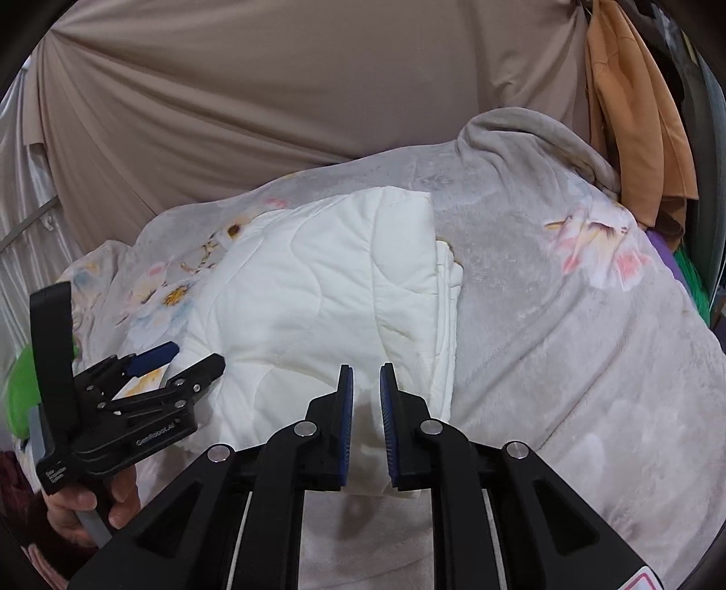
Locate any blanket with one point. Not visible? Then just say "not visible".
x=522, y=136
